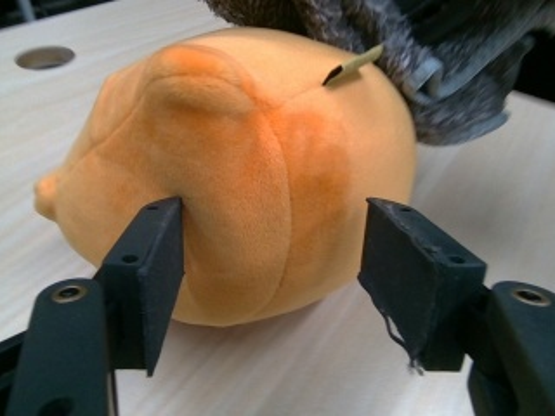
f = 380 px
- how far is it the point at <136, 196> to the plush at <240, 174>
No need to be exact.
- Roughly 31 millimetres
- Tell me how far it is between the point at <264, 241> and the point at <0, 143>. No need to be exact.
- Roughly 217 millimetres
- what is distance of the point at <16, 352> to the camera
No need to be exact.
- Roughly 57 millimetres
- Distance of the plush at <240, 174> from the lens? No need to be exact.
- Roughly 110 millimetres
- Give the depth of the point at <304, 323> relative to the camera. No need to be exact.
- Roughly 170 millimetres
